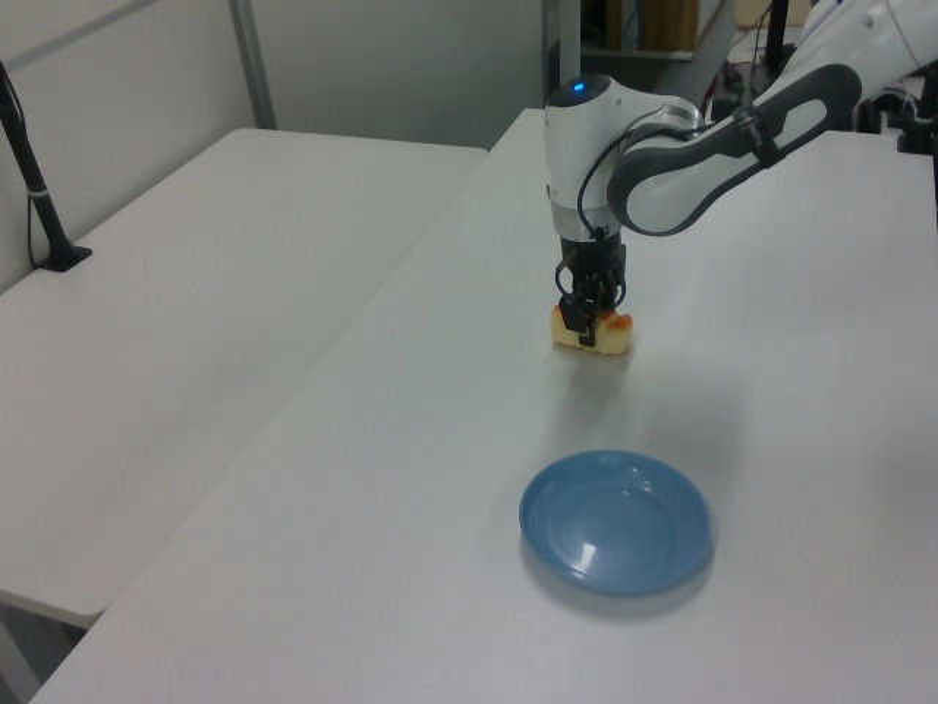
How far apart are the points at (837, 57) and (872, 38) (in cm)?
3.5
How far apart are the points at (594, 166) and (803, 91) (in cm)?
23.6
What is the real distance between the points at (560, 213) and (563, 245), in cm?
6.0
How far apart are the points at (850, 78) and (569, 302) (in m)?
0.408
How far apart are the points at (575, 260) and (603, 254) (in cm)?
3.5
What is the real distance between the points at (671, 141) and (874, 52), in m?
0.199
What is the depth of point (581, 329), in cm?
113.8
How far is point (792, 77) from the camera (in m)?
0.847
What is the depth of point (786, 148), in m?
0.872
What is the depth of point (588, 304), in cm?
114.9
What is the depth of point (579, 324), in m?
1.131
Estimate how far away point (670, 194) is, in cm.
90.0
